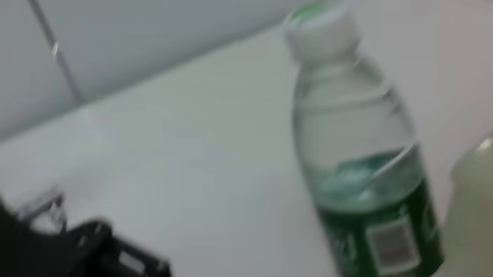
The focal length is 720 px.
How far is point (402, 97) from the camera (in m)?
0.599
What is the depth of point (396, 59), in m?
0.662
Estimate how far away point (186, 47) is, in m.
0.828
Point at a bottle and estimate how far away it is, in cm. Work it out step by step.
Position in the image: (366, 176)
Edges: (306, 184), (417, 146)
Span in pixels = √((417 - 306)² + (184 - 146)²) = 117 px
Physical span ≈ 5.6 cm
Depth = focal length × physical span / span in pixels = 720 × 5.6 / 117 = 34.5 cm
